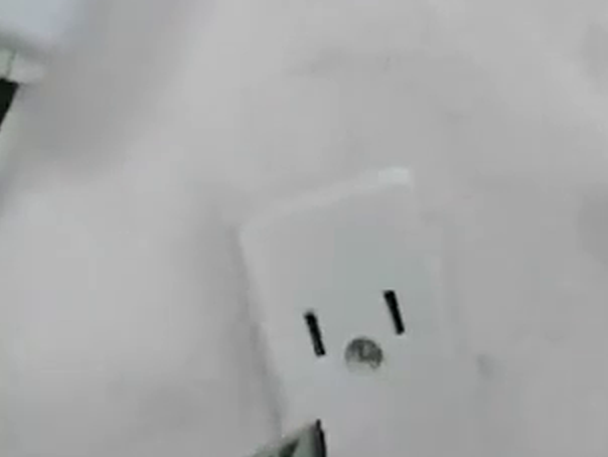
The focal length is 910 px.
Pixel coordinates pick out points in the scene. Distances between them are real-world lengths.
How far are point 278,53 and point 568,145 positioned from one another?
0.04 meters

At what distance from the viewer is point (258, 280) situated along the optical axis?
139mm

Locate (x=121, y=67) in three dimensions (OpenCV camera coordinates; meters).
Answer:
(-0.026, -0.023, 0.137)

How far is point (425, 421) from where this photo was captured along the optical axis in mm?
139

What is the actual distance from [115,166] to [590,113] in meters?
0.07

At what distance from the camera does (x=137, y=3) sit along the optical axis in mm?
136

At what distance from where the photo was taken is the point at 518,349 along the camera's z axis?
0.14 meters

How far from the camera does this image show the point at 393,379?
13.9cm

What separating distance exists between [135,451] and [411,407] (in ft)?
0.15

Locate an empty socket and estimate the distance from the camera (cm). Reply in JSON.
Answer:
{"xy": [361, 349], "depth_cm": 14.0}

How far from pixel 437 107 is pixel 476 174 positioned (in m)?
0.01

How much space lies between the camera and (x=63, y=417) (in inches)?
5.78

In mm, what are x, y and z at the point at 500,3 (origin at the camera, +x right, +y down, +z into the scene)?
(28, -32, 131)

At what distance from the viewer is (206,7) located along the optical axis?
13.4 cm

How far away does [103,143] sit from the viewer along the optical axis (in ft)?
0.45
